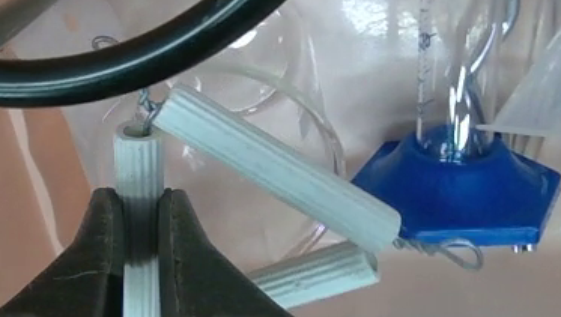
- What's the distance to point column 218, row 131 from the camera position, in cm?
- about 12.4 cm
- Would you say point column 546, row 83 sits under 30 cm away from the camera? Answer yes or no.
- yes
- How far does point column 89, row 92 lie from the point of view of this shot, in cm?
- about 7.3 cm
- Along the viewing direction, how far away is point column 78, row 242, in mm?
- about 105 mm
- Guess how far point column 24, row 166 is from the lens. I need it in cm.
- about 16.6 cm
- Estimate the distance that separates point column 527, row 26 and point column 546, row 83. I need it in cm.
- about 1.7 cm
